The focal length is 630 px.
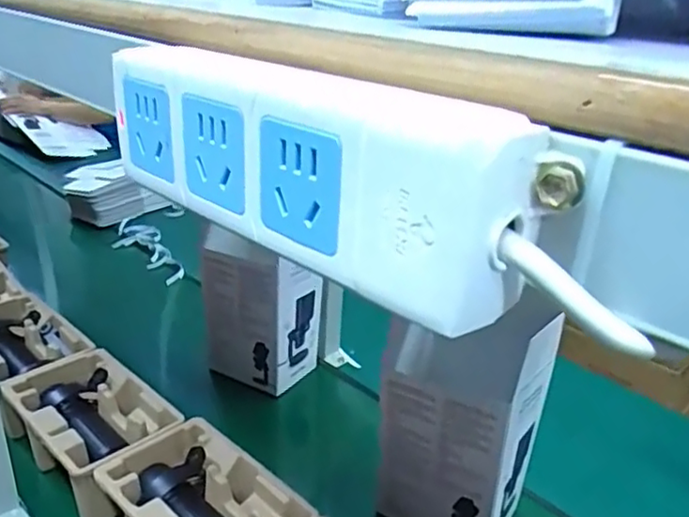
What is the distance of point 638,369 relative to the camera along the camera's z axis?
161.7cm

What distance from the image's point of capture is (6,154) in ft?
6.97

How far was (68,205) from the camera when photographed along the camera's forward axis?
5.418 feet

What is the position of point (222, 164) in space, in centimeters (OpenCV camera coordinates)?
(-3.9, -3.0, 20.2)

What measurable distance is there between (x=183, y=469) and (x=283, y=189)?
60.3cm

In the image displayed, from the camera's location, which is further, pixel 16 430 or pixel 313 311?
pixel 313 311

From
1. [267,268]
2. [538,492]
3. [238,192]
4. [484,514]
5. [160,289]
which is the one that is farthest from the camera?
[160,289]

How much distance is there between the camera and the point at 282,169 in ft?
0.60

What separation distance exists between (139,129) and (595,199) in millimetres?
170

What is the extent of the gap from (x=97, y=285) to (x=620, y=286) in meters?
1.60

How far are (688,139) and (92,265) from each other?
161.7cm

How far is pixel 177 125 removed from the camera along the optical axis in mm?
212

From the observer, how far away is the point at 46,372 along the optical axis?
0.85 m

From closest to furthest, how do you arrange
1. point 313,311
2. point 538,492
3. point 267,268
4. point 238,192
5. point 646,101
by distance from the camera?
point 646,101
point 238,192
point 538,492
point 267,268
point 313,311

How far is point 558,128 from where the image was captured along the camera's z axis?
153mm

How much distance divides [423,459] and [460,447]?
2.13 inches

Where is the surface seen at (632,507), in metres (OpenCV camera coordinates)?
(0.376, 0.325, 0.822)

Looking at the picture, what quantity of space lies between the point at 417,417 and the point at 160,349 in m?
0.94

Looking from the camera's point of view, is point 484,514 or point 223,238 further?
point 223,238

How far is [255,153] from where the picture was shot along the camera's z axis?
189mm

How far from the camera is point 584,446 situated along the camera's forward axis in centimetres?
88.3

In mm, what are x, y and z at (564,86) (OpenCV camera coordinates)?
(53, -41, 150)

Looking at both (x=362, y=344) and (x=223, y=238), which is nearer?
(x=223, y=238)
